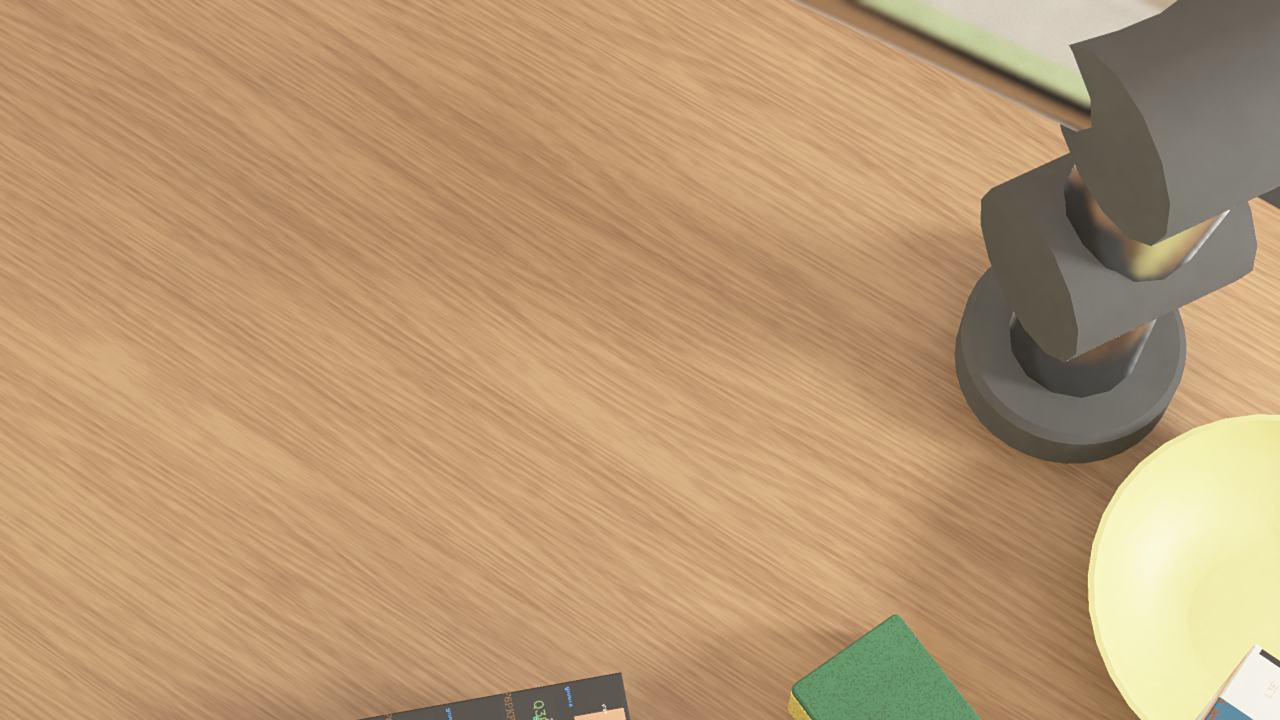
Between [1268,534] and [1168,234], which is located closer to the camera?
[1168,234]

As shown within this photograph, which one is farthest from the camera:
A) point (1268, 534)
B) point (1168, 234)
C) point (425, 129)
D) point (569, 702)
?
point (425, 129)

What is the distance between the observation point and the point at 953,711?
3.940 feet

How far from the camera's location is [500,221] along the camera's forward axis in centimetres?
134.3

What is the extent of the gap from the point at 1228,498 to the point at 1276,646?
0.08 m

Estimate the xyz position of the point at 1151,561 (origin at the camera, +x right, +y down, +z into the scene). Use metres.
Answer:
(0.254, 0.100, 1.259)

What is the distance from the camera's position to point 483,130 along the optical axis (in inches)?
53.71

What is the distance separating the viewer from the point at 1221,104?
3.199ft

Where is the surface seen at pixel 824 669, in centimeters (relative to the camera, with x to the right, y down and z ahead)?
(8.8, 14.7, 120.9)

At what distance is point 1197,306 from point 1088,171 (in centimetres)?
30.6

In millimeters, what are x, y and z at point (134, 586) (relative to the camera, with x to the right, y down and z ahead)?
(-252, 113, 1263)

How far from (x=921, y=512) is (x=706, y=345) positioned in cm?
14.1

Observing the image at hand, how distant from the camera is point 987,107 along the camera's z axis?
137.1 cm

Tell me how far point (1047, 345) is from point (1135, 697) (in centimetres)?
17.7

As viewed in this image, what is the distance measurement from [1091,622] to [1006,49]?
1.173 feet

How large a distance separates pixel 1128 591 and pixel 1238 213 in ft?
0.69

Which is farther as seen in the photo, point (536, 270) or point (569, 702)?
point (536, 270)

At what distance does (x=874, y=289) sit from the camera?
4.359 ft

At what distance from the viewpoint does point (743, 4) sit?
1396mm

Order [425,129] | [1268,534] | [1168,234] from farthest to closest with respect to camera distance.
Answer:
1. [425,129]
2. [1268,534]
3. [1168,234]

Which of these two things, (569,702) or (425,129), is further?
(425,129)

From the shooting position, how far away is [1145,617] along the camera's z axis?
124.9 cm

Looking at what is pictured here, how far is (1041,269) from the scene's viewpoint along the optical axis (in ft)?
3.75
